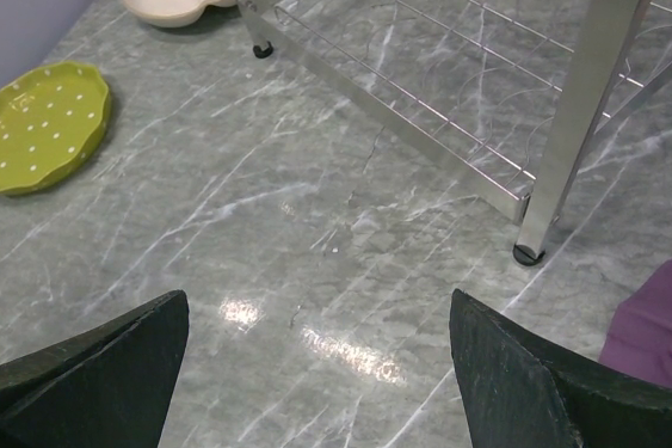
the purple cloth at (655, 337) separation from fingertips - 28 centimeters
